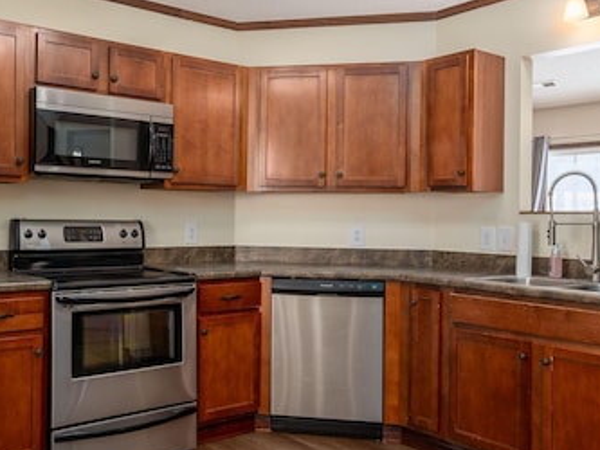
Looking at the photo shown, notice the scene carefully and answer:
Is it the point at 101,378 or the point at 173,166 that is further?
the point at 173,166

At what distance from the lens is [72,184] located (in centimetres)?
337

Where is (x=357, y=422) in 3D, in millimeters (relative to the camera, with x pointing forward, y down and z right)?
(3459, 1052, 295)

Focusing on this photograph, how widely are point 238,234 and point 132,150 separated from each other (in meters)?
1.09

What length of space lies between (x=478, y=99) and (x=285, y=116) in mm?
1075

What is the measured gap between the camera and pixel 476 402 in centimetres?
312

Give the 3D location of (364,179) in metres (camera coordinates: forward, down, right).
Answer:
(3.77, -0.27, 0.36)

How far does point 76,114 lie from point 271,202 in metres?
1.46

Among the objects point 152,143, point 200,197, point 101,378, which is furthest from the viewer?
point 200,197

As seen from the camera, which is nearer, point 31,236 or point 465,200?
point 31,236

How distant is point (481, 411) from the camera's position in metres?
3.09

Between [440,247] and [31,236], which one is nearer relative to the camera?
[31,236]

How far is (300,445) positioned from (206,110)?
75.4 inches

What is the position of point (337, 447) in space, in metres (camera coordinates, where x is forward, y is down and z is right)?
(3.34, 1.15, 0.18)

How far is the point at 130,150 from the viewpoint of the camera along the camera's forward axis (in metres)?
3.23

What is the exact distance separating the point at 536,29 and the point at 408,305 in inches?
62.9

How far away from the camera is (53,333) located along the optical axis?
2.66 meters

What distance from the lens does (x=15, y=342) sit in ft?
8.46

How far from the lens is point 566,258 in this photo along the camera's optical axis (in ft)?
11.0

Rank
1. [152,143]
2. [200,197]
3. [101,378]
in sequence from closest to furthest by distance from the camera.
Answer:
[101,378]
[152,143]
[200,197]

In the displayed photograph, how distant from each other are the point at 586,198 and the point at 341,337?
313cm

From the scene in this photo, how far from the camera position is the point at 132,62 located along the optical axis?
3.30 meters

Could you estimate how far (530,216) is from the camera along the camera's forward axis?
353cm
